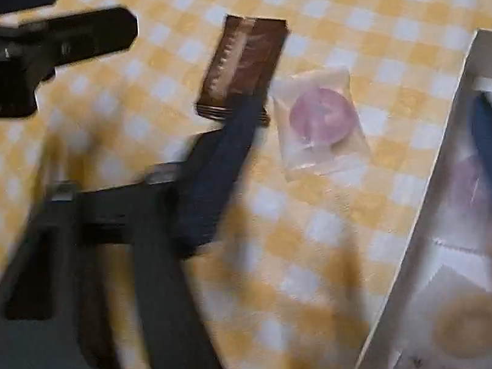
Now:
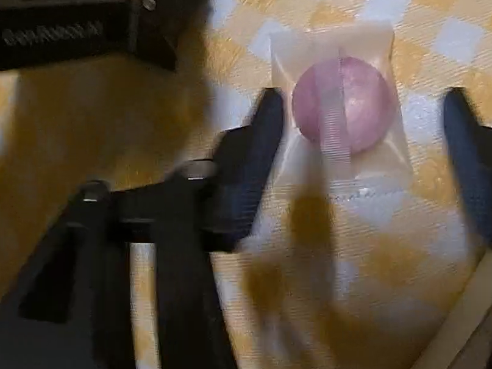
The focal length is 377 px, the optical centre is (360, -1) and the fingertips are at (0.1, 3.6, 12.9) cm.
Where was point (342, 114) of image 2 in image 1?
[322, 122]
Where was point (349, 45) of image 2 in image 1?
[322, 82]
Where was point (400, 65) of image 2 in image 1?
[355, 91]
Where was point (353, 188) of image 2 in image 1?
[334, 166]
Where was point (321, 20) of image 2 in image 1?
[302, 70]
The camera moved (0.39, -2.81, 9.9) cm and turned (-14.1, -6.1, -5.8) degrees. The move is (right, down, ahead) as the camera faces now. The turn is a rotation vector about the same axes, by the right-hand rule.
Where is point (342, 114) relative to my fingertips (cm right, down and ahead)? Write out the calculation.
In image 1: (322, 122)
Lens distortion: small
Corrected for the turn = (322, 122) rotated by (14.1, 6.1, 5.8) degrees = (356, 23)
Parallax in y = 23 - 114 = -91 px
Pixels from centre = 23 - (-1) = 24 px
Depth = (focal length × move down - pixels from centre × move ahead) / parallax = (377 × (-2.81) - 24 × 9.9) / (-91) = (-1059.37 - 237.6) / (-91) = -1296.97 / (-91) = 14.3 cm
Right of the camera = (x - centre x) × depth / focal length = (342 - 360) × 14.3 / 377 = -0.7 cm
Down from the camera = (y - centre y) × depth / focal length = (114 - (-1)) × 14.3 / 377 = 4.4 cm
From the fingertips = (right, down, depth) - fingertips = (-0.7, 4.4, 14.3) - (0.1, 3.6, 12.9) = (-0.8, 0.8, 1.4) cm
Is that point where the fingertips would close? maybe
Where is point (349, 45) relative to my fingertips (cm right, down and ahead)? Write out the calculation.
In image 1: (322, 82)
Lens distortion: small
Corrected for the turn = (322, 82) rotated by (14.1, 6.1, 5.8) degrees = (359, -14)
Parallax in y = -14 - 45 = -59 px
Pixels from centre = -14 - (-1) = -13 px
Depth = (focal length × move down - pixels from centre × move ahead) / parallax = (377 × (-2.81) - (-13) × 9.9) / (-59) = (-1059.37 - (-128.7)) / (-59) = -930.67 / (-59) = 15.8 cm
Right of the camera = (x - centre x) × depth / focal length = (349 - 360) × 15.8 / 377 = -0.5 cm
Down from the camera = (y - centre y) × depth / focal length = (45 - (-1)) × 15.8 / 377 = 1.9 cm
From the fingertips = (right, down, depth) - fingertips = (-0.5, 1.9, 15.8) - (0.1, 3.6, 12.9) = (-0.6, -1.7, 2.9) cm
Is that point where the fingertips would close? no
